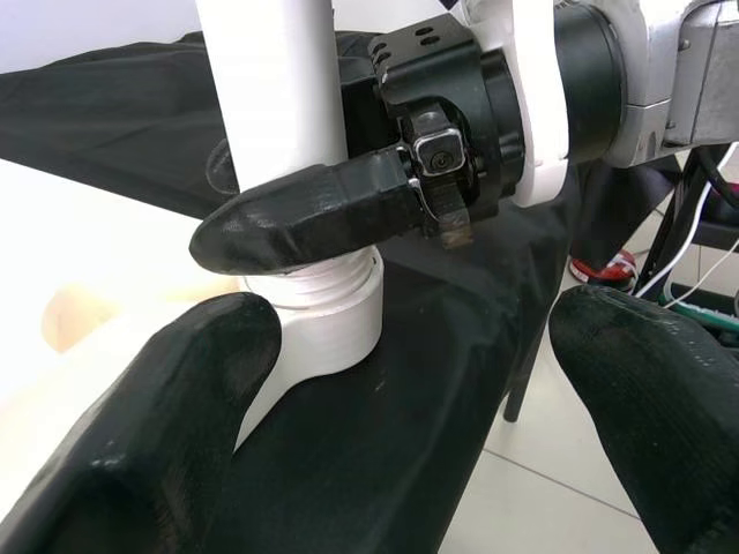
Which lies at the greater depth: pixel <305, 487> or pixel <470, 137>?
Pixel <305, 487>
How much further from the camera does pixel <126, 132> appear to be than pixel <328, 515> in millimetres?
Roughly 246 millimetres
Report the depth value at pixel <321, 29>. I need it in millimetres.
Roughly 130 millimetres
